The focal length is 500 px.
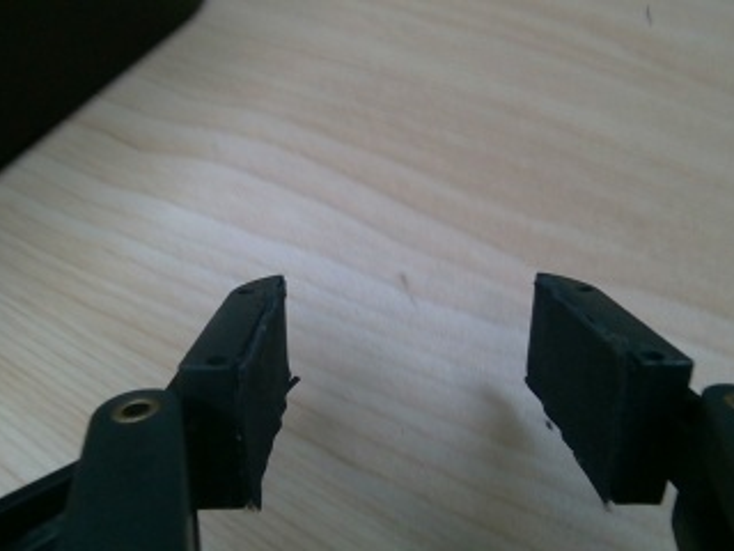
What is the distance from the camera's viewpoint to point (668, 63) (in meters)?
0.182

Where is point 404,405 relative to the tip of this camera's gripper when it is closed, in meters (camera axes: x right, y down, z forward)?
(0.000, 0.024, 0.003)

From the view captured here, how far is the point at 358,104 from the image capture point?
16.9cm

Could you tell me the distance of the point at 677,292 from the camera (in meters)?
0.131

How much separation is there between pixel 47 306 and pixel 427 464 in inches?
4.09

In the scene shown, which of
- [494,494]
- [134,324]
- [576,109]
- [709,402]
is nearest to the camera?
[709,402]

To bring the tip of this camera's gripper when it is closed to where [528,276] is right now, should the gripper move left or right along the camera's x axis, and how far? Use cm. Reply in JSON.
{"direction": "right", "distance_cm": 3.5}

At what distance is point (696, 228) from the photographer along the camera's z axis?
142 millimetres

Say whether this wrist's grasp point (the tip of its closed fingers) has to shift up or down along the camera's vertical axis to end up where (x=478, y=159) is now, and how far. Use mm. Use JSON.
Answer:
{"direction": "up", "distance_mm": 43}

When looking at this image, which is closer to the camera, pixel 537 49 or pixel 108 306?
pixel 108 306

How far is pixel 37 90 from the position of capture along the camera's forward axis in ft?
0.494

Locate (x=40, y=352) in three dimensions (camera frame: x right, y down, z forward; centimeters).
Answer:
(-8.1, 1.9, 12.2)

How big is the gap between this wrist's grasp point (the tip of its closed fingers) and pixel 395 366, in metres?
0.017

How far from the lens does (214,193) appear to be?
14.8 cm

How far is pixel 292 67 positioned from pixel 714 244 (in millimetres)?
147

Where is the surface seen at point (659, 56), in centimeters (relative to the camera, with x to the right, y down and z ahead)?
(10.9, -8.1, 18.4)

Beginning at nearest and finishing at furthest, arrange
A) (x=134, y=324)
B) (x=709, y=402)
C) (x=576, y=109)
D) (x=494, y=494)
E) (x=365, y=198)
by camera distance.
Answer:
(x=709, y=402), (x=494, y=494), (x=134, y=324), (x=365, y=198), (x=576, y=109)

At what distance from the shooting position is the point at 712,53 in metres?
0.184

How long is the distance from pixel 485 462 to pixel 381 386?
0.092ft

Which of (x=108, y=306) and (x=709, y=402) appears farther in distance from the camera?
(x=108, y=306)

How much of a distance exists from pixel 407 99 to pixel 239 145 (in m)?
0.059

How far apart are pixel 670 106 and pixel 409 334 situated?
0.126m

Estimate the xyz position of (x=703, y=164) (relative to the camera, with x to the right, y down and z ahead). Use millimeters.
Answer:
(106, -35, 156)

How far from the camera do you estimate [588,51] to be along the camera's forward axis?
0.606 feet

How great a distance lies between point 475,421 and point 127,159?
0.129m

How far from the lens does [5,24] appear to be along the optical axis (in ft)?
0.443

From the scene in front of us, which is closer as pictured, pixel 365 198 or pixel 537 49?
pixel 365 198
